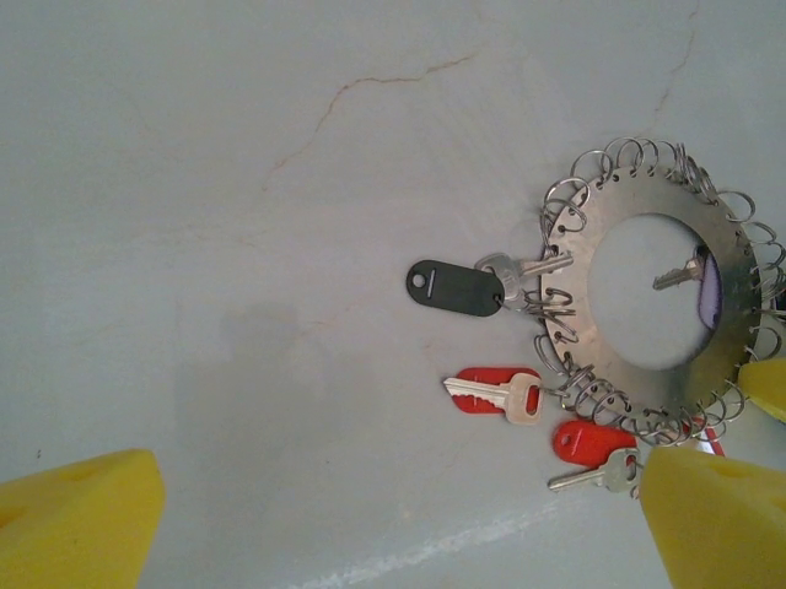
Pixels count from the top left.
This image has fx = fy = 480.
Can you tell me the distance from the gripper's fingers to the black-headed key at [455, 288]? 14.4 cm
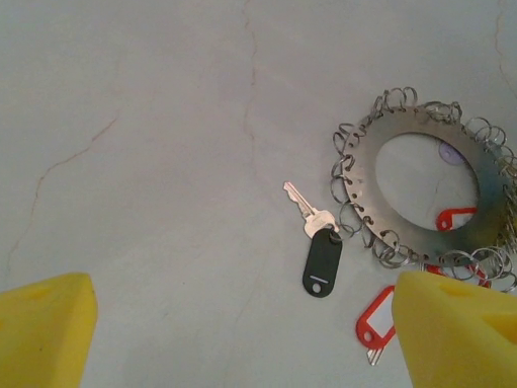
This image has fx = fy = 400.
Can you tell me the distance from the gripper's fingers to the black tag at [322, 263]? 19.9 cm
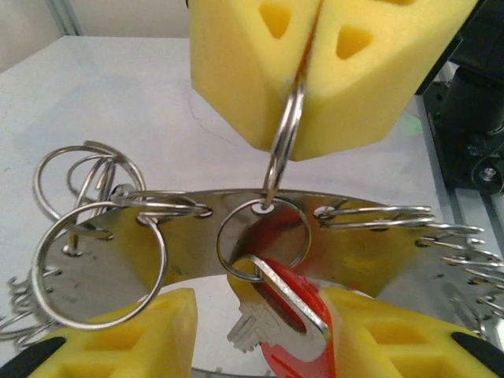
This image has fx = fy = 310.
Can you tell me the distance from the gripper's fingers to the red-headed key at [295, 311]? 1.8 cm
